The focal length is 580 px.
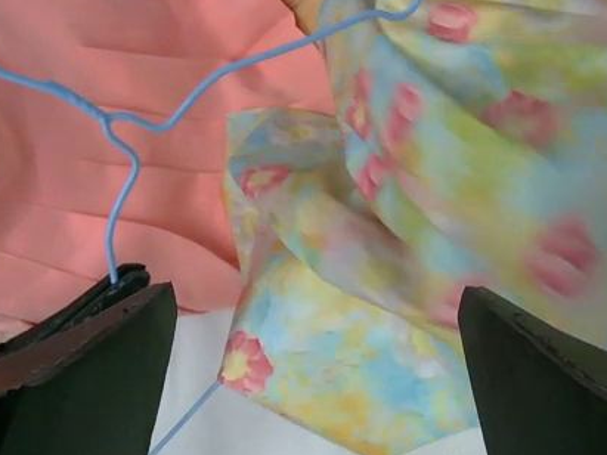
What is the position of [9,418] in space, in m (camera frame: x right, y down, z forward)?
(-0.037, 0.024, 0.072)

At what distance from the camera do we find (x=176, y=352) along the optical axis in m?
0.62

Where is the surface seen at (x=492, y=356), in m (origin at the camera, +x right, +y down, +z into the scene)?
(0.041, 0.028, 0.125)

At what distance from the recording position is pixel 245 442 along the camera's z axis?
0.54 meters

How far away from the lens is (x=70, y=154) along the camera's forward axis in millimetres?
448

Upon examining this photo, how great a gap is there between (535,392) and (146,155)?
0.44 m

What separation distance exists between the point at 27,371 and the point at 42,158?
38.5 centimetres

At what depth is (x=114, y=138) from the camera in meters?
0.47

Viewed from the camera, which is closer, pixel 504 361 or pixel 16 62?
pixel 504 361

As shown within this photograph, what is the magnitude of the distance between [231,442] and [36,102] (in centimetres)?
34.7

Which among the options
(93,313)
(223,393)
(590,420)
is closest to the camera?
(590,420)

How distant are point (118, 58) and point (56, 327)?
0.855ft

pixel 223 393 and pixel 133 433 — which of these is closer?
pixel 133 433

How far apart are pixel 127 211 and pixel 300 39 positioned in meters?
0.23

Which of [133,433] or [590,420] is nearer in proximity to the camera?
[590,420]

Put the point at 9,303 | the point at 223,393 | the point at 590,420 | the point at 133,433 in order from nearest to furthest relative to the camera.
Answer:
the point at 590,420 < the point at 133,433 < the point at 9,303 < the point at 223,393

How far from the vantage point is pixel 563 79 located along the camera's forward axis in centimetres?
32.1

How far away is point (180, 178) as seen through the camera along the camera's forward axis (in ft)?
1.68

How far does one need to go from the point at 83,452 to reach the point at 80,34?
44.4 cm

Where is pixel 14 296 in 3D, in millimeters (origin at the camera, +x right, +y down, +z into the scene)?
(-209, 50, 420)

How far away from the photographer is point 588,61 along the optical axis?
317 mm

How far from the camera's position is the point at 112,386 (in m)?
0.10

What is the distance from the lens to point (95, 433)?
9.8 cm
